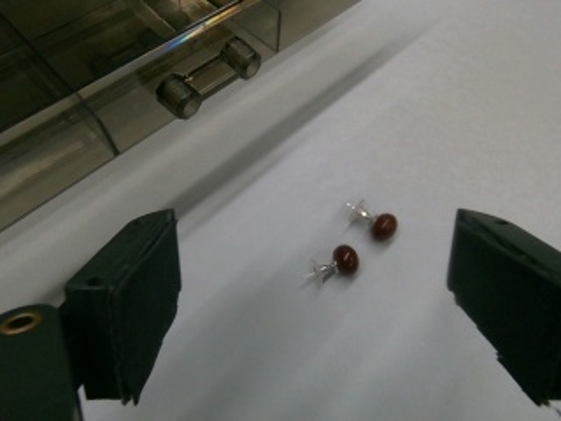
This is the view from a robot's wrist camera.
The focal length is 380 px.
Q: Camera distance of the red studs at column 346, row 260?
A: about 139mm
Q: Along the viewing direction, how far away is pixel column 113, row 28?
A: about 160mm
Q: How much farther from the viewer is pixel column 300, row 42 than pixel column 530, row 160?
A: about 34mm
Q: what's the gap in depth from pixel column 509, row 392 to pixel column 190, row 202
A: about 31mm
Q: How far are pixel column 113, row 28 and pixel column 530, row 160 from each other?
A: about 189mm
